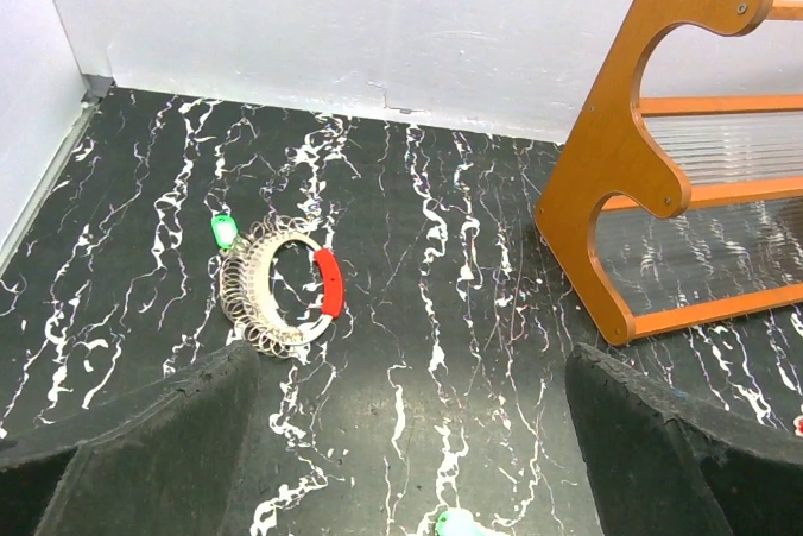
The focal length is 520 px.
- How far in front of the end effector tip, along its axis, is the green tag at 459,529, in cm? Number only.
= 2.3
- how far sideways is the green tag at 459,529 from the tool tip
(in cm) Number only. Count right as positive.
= +3.1
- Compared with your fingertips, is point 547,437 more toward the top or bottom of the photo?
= bottom
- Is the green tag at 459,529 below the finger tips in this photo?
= yes
